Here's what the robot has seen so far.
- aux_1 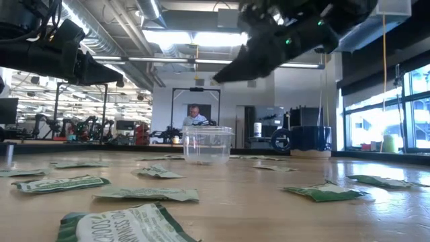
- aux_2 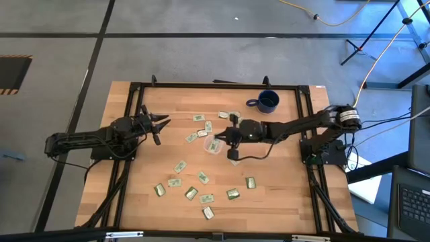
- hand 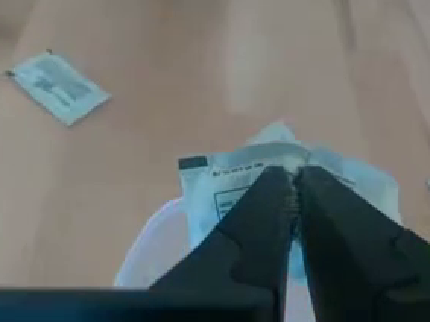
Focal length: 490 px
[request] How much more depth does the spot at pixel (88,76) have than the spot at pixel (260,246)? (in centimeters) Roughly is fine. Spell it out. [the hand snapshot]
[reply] twenty-six centimetres
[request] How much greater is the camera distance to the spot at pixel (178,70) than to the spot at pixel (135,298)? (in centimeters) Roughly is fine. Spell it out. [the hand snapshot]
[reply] thirty centimetres
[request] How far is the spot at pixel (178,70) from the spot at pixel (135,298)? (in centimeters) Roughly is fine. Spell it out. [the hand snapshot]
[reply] thirty-one centimetres
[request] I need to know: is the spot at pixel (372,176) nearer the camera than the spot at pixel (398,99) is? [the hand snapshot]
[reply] yep
